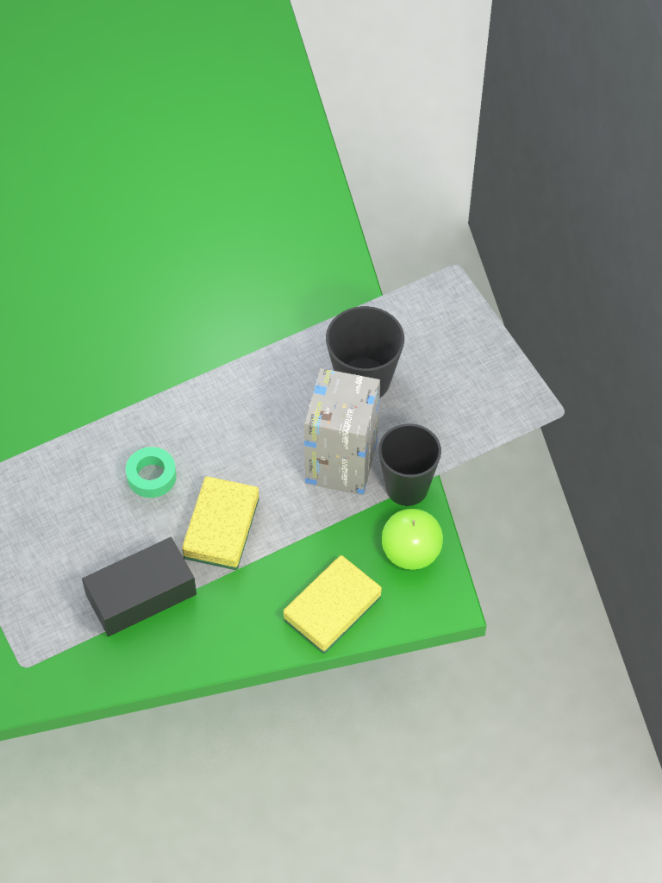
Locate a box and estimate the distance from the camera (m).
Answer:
(341, 431), 1.919 m

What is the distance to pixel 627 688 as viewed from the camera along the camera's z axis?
269.9cm

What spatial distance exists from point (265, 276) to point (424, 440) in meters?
0.34

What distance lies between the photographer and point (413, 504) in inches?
79.27

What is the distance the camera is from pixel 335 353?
2.08m

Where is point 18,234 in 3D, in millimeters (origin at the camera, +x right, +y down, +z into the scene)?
(-390, -259, 2222)

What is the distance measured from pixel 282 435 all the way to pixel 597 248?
2.009 ft

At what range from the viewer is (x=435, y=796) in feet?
8.55

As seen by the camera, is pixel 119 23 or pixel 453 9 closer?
pixel 119 23

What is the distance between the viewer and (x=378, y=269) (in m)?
3.12

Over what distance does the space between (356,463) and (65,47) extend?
79.4 centimetres

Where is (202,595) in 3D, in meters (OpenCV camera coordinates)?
(-0.141, 0.169, 1.957)

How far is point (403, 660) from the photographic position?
2722mm

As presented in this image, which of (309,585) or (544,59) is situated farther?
(544,59)

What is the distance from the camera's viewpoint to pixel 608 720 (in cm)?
267.1

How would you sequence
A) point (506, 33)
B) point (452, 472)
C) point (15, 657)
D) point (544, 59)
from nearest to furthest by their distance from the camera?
point (15, 657) < point (544, 59) < point (506, 33) < point (452, 472)

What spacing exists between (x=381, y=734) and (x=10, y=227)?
3.126ft

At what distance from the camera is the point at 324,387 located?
194.7 cm
